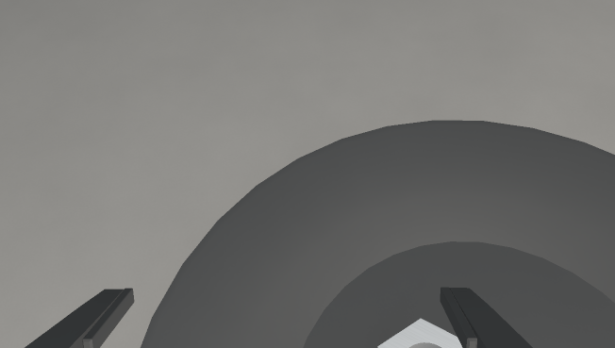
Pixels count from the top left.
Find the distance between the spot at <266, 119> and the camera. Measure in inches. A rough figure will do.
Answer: roughly 10 inches
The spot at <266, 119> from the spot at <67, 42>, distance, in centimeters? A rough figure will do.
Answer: roughly 13 centimeters
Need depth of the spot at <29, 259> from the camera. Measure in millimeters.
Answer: roughly 211 millimeters
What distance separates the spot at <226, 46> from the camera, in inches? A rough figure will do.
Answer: roughly 11 inches
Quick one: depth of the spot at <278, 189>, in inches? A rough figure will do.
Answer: roughly 8 inches
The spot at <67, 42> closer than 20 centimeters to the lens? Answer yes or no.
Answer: no
